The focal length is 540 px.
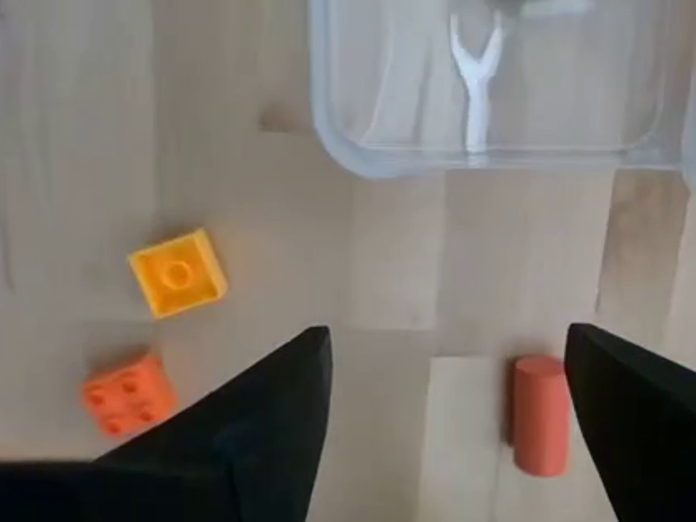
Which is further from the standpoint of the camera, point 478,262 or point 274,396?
point 478,262

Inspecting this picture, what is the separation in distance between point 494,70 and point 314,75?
90 millimetres

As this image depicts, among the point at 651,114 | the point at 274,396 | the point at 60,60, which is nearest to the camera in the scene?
the point at 274,396

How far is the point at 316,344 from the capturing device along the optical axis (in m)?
0.10

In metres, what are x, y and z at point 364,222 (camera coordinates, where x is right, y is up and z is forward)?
(0.009, 0.020, 0.277)

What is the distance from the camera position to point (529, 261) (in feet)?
0.94

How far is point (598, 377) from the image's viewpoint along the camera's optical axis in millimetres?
88

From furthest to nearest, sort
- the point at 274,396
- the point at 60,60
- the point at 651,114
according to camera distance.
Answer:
1. the point at 651,114
2. the point at 60,60
3. the point at 274,396

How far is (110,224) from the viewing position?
268 millimetres

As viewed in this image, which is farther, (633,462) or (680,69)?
(680,69)

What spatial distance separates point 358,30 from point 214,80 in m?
0.07

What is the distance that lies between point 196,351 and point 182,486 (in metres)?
0.24

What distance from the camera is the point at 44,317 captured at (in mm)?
275

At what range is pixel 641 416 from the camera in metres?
0.07

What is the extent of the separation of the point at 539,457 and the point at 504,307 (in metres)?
0.08

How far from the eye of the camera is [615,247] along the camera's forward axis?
29.0 centimetres

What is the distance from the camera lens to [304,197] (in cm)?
27.2

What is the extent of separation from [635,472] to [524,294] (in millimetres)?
222

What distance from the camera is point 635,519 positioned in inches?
3.11

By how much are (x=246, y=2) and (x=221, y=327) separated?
156 millimetres

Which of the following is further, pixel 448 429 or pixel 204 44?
pixel 448 429

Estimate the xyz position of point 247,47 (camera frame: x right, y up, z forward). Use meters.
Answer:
(-0.046, 0.099, 0.256)

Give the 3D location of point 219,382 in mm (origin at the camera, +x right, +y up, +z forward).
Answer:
(-67, -64, 289)
